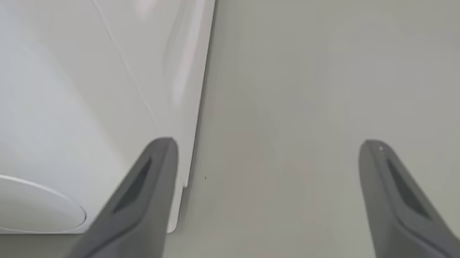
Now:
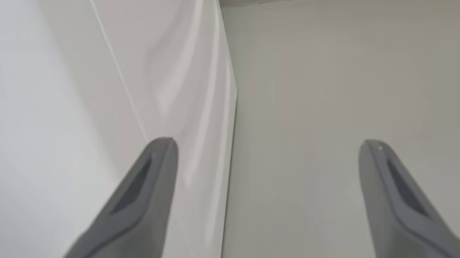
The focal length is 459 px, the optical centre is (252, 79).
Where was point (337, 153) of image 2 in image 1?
[343, 7]
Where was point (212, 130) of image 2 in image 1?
out of view
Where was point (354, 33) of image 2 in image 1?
out of view
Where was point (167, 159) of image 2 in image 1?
on the gripper
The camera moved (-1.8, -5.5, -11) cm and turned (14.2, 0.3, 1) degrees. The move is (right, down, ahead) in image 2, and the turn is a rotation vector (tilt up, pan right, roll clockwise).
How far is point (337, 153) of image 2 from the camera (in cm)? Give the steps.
Match in image 1: (343, 7)
Lens distortion: small
Corrected for the turn = (343, 7) rotated by (-14.2, -0.3, -1) degrees = (339, 120)
Disparity in y = 120 - 153 = -33 px
Pixels from centre = 120 - 79 = 41 px
Depth = (focal length × move down - pixels from centre × move ahead) / disparity = (459 × (-5.5) - 41 × (-11)) / (-33) = (-2524.5 - (-451)) / (-33) = -2073.5 / (-33) = 62.8 cm
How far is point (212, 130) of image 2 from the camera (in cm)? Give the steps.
Match in image 1: out of view, so can't triangulate
Estimated depth ≈ 54.0 cm
